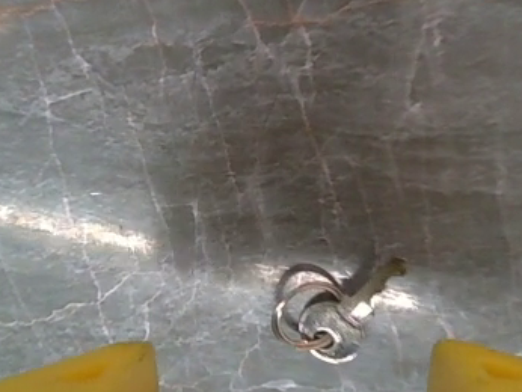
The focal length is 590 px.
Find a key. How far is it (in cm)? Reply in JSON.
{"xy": [356, 308], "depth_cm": 12.3}
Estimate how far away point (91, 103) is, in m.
0.116
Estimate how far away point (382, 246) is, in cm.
12.1
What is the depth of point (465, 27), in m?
0.109
